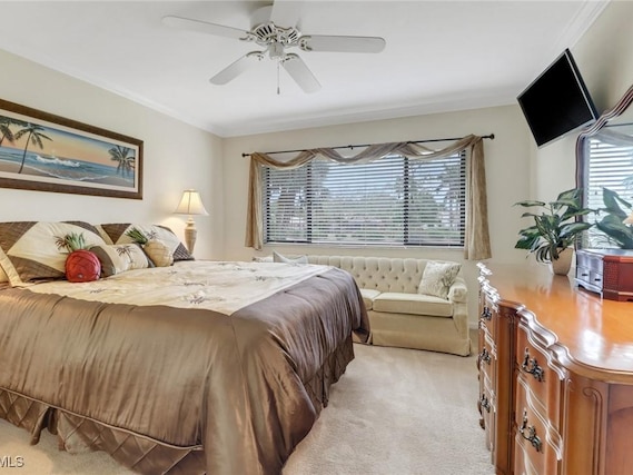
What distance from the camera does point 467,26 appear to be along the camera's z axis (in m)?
2.41

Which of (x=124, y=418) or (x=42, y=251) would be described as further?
(x=42, y=251)

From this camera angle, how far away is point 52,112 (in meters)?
2.80

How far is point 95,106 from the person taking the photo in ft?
10.3

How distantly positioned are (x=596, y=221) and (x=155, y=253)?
3.18 m

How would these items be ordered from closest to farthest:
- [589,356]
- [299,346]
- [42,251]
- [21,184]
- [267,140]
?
[589,356]
[299,346]
[42,251]
[21,184]
[267,140]

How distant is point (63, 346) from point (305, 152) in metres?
3.57

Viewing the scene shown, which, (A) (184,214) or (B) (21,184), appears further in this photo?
(A) (184,214)

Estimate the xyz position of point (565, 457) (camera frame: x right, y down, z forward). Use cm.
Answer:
(58, 52, 81)

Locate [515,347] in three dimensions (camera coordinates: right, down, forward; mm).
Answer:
(802, 445, 1395)

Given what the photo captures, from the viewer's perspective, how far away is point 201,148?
15.2 feet

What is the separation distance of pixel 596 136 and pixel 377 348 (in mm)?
2423

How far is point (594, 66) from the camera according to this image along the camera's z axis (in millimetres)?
2290

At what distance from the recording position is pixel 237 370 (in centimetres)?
127

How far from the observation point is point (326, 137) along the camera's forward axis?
4513mm

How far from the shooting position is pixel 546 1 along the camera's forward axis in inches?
85.9

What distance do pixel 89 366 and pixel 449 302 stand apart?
298cm

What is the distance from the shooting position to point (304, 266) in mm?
2934

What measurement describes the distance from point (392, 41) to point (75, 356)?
9.44 feet

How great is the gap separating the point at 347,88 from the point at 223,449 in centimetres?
335

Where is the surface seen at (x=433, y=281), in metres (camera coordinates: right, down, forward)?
(1.23, 0.47, 3.62)

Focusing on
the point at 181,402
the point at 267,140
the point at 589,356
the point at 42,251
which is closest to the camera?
the point at 589,356
